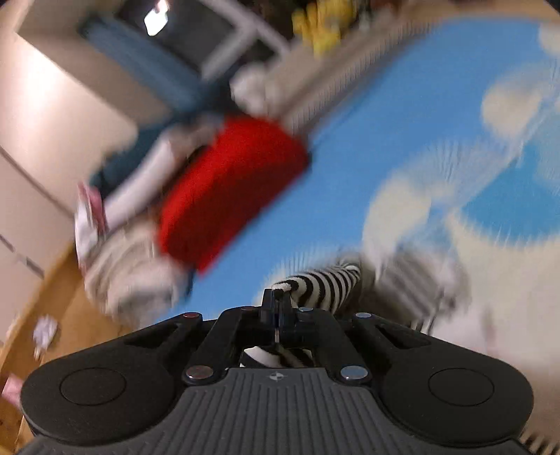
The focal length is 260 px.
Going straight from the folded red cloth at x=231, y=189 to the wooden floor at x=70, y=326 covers 1018 mm.
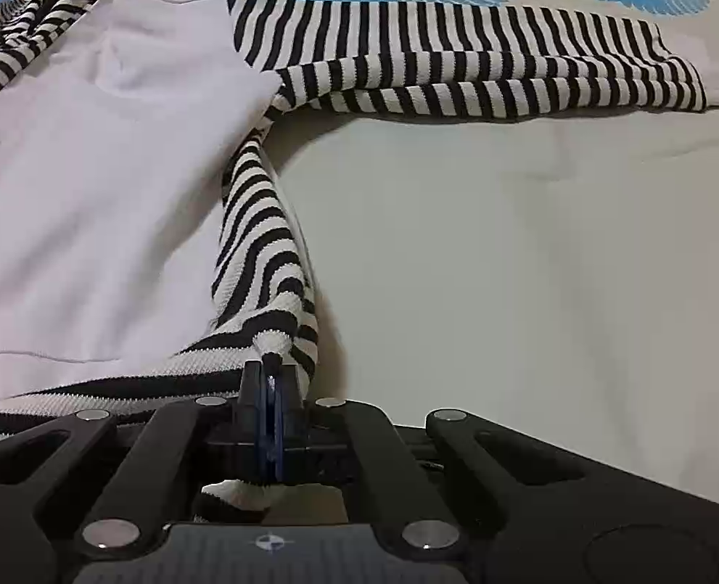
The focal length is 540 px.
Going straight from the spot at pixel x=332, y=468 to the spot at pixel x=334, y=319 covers 146 mm.
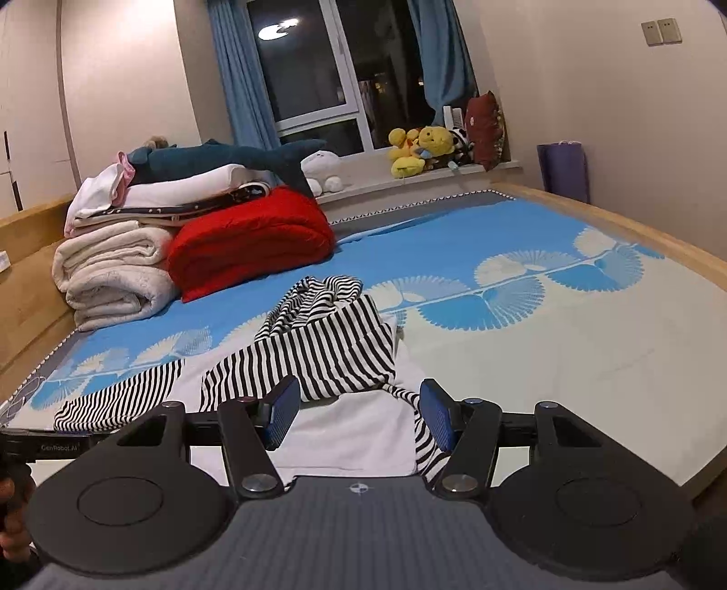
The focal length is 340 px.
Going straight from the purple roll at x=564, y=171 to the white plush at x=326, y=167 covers 1065 mm.
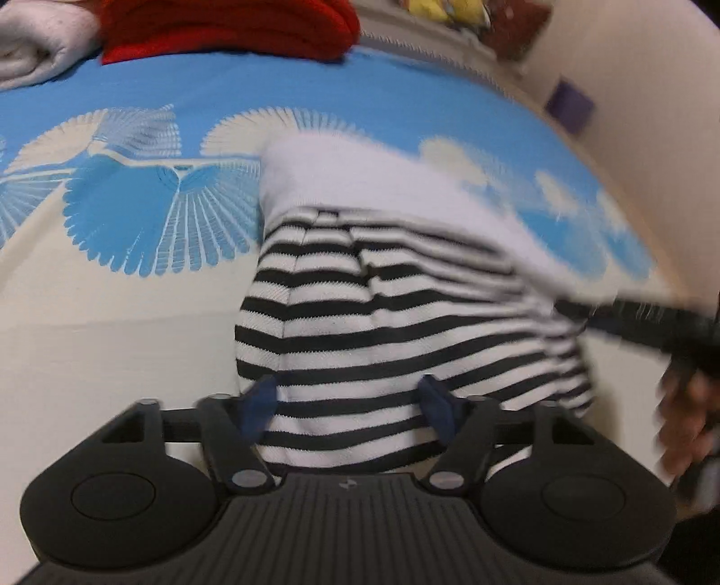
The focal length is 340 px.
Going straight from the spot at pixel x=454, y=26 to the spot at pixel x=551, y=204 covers 1070 mm.
